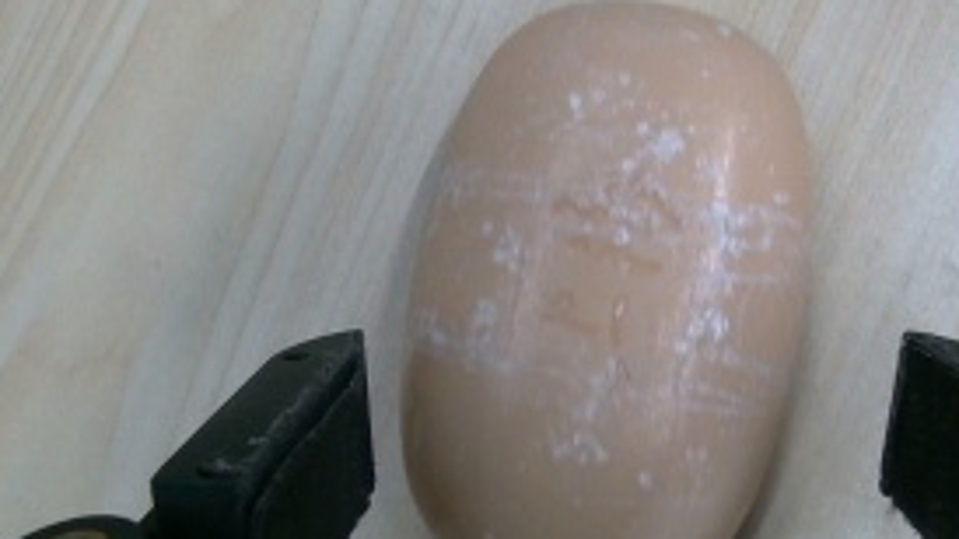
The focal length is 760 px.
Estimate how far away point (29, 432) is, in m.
0.136
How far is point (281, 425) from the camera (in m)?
0.074
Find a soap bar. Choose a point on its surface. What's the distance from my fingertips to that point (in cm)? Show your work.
Where the fingertips would meet: pixel (628, 383), depth: about 11.4 cm
Soap bar: pixel (607, 309), depth: about 10.4 cm
Ahead = object depth - fingertip depth = 10.4 - 11.4 = -1.0 cm
Right of the fingertips: about -0.4 cm
Down from the fingertips: about -1.1 cm
Total distance = sqrt(ahead^2 + right^2 + down^2) = sqrt((-1.0)^2 + (-0.4)^2 + (-1.1)^2) = 1.5 cm
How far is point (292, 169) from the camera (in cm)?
13.7
